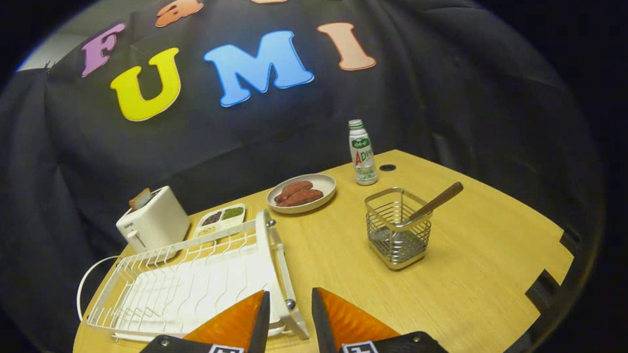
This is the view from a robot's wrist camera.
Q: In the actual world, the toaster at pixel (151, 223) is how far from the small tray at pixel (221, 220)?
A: 207 mm
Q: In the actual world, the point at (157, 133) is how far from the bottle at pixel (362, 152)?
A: 716 mm
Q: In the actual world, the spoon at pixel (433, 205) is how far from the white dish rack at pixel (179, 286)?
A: 472 mm
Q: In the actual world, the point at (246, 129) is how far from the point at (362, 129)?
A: 413 mm
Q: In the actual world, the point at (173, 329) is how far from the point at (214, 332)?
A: 288 mm
